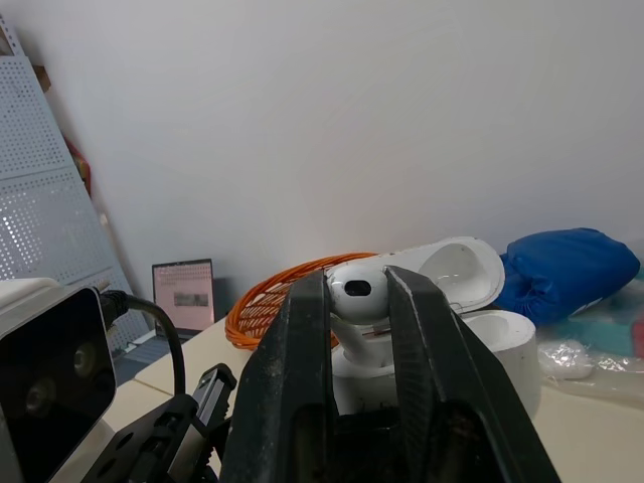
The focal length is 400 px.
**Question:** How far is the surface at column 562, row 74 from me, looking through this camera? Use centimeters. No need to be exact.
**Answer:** The depth is 50 centimeters.

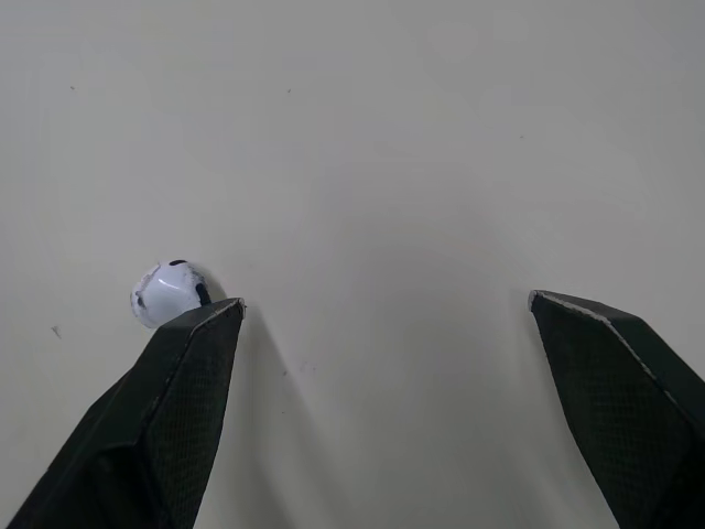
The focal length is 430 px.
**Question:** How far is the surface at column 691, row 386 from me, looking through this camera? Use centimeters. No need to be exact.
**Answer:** The depth is 6 centimeters.

